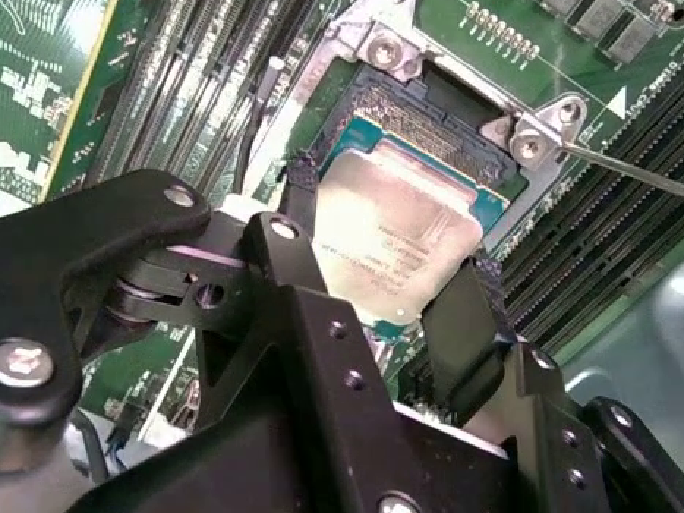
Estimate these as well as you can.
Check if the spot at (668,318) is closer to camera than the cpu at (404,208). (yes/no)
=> No
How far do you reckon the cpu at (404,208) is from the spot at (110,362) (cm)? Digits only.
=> 13.3
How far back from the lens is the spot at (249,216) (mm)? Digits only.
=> 120
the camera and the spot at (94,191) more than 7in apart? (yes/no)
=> No
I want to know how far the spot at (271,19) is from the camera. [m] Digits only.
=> 0.147
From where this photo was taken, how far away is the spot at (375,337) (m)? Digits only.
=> 0.167
